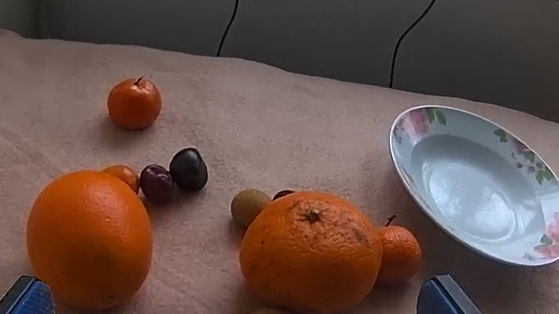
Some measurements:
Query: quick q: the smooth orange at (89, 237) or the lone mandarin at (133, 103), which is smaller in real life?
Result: lone mandarin
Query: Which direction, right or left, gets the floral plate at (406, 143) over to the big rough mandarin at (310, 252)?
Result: left
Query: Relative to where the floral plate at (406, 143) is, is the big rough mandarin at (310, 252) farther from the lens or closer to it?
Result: closer
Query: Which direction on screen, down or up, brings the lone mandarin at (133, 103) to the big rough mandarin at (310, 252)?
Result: down
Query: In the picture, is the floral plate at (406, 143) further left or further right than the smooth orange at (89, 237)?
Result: right
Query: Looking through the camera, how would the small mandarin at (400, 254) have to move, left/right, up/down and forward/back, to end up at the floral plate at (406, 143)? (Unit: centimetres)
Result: right 4.1 / up 6.6 / forward 9.3
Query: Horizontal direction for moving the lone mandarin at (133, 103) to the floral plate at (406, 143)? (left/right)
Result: right
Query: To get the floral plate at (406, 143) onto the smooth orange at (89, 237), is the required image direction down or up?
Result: down
